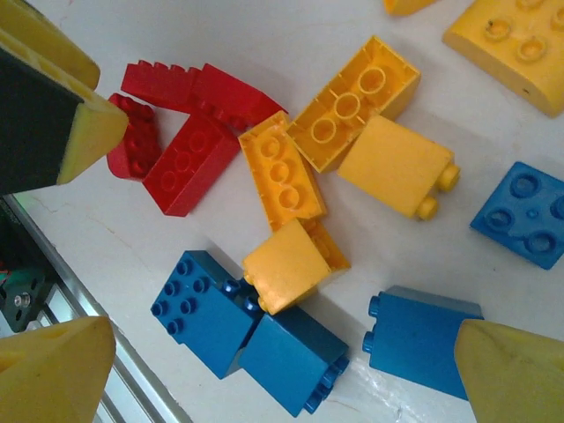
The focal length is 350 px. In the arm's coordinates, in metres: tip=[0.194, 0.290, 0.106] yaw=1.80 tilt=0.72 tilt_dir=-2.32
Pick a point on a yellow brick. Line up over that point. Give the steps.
Yellow brick: at (392, 162)
Spot straight below the gripper: (365, 296)
Gap right in the image ≈ 0.019 m
Gap up in the image ≈ 0.061 m
Image right, in the arm's axes = (cos(yaw), sin(yaw)) = (cos(1.80), sin(1.80)) = (-0.227, 0.974)
Image up, in the arm's axes = (-sin(yaw), cos(yaw)) = (-0.974, -0.227)
Move = gap right · image right + gap up · image up = 0.019 · (-0.227, 0.974) + 0.061 · (-0.974, -0.227) = (-0.064, 0.005) m
Target = tip + move = (0.194, 0.290) + (-0.064, 0.005) = (0.130, 0.295) m
Distance to move = √((-0.064)² + 0.005²) = 0.064 m
Lined up to begin with (within 0.02 m)? 0.064 ≥ 0.02, so no
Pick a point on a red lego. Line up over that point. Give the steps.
Red lego: at (198, 154)
Spot straight below the gripper: (365, 296)
Gap right in the image ≈ -0.094 m
Gap up in the image ≈ 0.081 m
Image right, in the arm's axes = (cos(yaw), sin(yaw)) = (cos(1.80), sin(1.80)) = (-0.227, 0.974)
Image up, in the arm's axes = (-sin(yaw), cos(yaw)) = (-0.974, -0.227)
Move = gap right · image right + gap up · image up = -0.094 · (-0.227, 0.974) + 0.081 · (-0.974, -0.227) = (-0.058, -0.110) m
Target = tip + move = (0.194, 0.290) + (-0.058, -0.110) = (0.136, 0.180) m
Distance to move = √((-0.058)² + (-0.110)²) = 0.124 m
Lined up to begin with (within 0.02 m)? 0.124 ≥ 0.02, so no
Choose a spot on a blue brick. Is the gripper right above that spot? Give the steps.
Blue brick: at (522, 216)
Spot straight below the gripper: (365, 296)
Gap right in the image ≈ 0.066 m
Gap up in the image ≈ 0.037 m
Image right, in the arm's axes = (cos(yaw), sin(yaw)) = (cos(1.80), sin(1.80)) = (-0.227, 0.974)
Image up, in the arm's axes = (-sin(yaw), cos(yaw)) = (-0.974, -0.227)
Move = gap right · image right + gap up · image up = 0.066 · (-0.227, 0.974) + 0.037 · (-0.974, -0.227) = (-0.051, 0.056) m
Target = tip + move = (0.194, 0.290) + (-0.051, 0.056) = (0.143, 0.346) m
Distance to move = √((-0.051)² + 0.056²) = 0.076 m
Lined up (within 0.02 m)? 0.076 ≥ 0.02, so no
